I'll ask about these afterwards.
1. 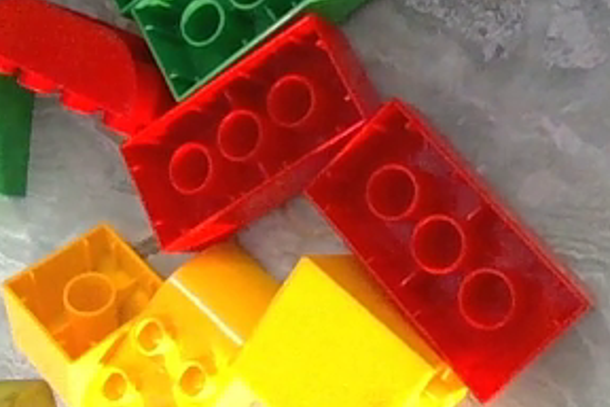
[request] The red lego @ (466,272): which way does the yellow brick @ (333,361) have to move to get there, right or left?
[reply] Right.
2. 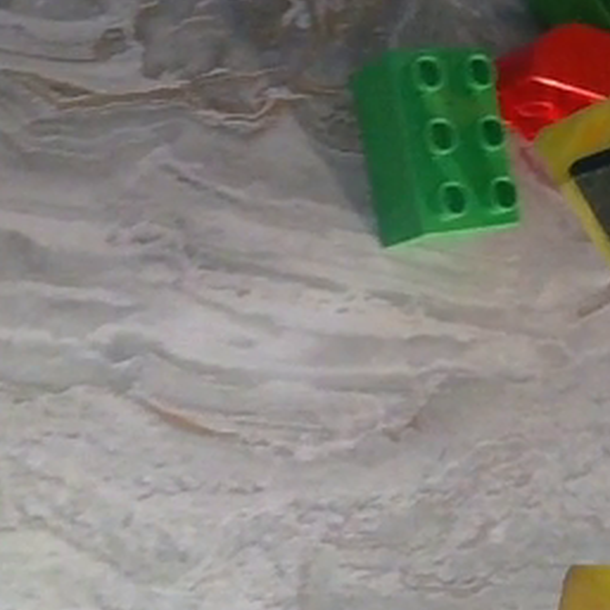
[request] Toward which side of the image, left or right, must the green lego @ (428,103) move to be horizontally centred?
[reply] Left.
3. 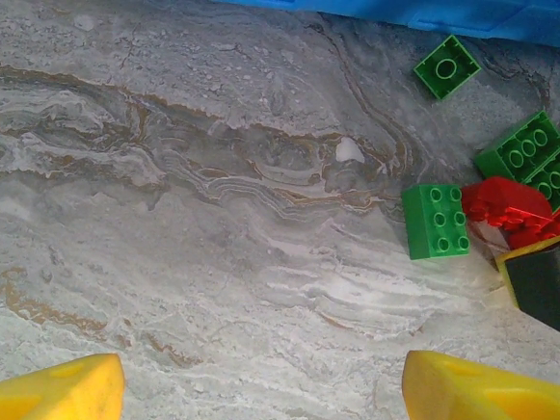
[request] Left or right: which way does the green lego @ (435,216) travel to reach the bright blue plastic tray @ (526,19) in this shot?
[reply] Right.
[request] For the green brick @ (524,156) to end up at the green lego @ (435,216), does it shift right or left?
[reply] Left.
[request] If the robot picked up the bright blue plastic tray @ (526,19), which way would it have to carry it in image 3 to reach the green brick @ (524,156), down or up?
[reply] Down.
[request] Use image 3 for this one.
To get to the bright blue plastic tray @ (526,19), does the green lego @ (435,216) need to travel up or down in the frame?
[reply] Up.
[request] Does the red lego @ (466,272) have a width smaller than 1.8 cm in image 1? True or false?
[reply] False.
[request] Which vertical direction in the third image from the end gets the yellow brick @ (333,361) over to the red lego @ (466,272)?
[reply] Up.
